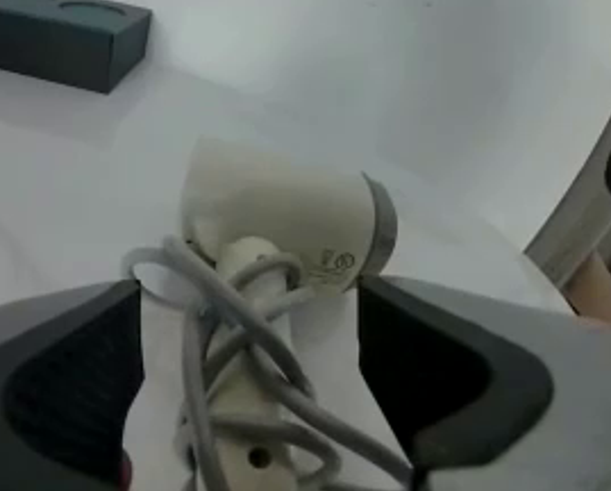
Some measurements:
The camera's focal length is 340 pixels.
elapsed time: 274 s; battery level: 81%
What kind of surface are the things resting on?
A smooth white surface
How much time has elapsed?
The elapsed time is 274 seconds.
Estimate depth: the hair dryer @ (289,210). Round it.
16 cm, roughly.
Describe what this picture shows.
A cream-coloured hair dryer with a grey cord wrapped around its handle lies on a white surface between two dark gripper fingers, with a dark box in the upper left corner.
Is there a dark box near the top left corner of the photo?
Yes, there is.
